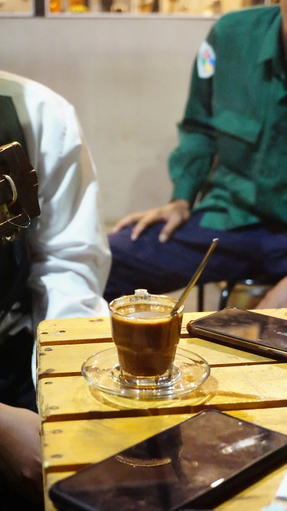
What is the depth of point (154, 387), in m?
0.625
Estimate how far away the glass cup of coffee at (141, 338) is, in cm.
62.1
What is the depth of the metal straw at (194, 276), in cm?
62.1
